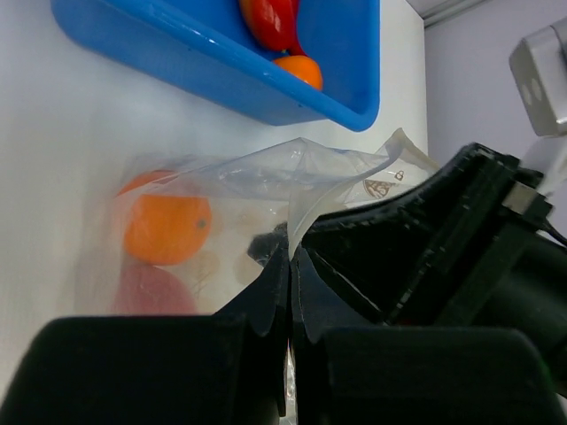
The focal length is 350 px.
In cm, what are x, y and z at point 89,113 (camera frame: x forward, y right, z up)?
(28.4, -16.5, 8.2)

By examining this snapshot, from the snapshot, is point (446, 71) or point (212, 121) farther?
point (446, 71)

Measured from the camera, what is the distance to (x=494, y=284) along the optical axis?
0.419ft

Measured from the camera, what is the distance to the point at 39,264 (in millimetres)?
252

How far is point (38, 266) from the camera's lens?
0.252 meters

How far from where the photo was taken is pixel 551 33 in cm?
12.7

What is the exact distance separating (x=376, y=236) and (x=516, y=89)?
0.701 meters

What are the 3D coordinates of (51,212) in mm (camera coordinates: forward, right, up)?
(260, -179, 0)

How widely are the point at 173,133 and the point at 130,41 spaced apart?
0.310 feet

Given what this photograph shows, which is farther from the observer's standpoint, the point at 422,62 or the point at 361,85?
the point at 422,62

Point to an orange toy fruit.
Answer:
(166, 228)

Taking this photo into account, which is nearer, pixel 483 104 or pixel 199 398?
pixel 199 398

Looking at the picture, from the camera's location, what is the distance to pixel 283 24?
1.286 feet

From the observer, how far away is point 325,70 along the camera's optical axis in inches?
15.79

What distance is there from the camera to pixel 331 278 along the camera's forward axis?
0.163 meters

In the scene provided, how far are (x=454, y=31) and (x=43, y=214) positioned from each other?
2.829 ft

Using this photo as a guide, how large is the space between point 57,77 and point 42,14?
0.158ft

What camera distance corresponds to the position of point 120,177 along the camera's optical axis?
0.297 metres
